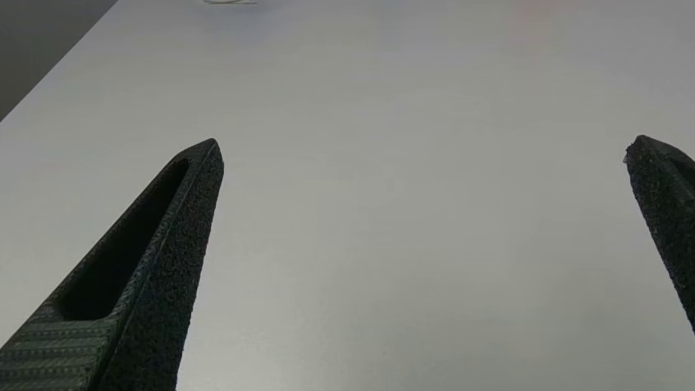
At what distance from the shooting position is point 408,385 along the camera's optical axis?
224mm

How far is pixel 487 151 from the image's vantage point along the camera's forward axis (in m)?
0.326

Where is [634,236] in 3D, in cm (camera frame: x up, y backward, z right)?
(-2.1, -26.8, 15.1)

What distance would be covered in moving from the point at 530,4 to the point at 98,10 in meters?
0.614

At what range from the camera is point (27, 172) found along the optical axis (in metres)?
0.349

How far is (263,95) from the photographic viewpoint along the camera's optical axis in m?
0.390

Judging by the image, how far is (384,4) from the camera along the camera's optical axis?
49.1cm

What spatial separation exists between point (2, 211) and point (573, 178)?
335 millimetres

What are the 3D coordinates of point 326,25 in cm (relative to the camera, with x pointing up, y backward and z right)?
(15.2, -46.7, -1.8)

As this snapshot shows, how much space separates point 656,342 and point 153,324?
0.725ft

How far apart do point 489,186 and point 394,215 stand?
2.34 inches

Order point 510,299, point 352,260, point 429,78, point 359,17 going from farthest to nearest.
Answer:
point 359,17 > point 429,78 > point 352,260 > point 510,299

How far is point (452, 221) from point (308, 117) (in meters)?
0.135

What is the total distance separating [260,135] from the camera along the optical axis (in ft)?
1.166

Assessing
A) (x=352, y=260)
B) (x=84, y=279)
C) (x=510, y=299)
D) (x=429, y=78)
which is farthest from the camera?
(x=429, y=78)

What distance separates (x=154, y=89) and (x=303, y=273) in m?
0.218

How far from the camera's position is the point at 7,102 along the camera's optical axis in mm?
936

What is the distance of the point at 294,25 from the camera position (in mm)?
471

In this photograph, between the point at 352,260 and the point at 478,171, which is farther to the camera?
the point at 478,171

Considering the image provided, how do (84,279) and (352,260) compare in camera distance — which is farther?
(352,260)

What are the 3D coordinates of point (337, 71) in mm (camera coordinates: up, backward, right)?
(97, -408, -7)

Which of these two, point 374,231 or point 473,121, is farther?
point 473,121

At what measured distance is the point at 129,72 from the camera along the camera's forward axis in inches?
16.87
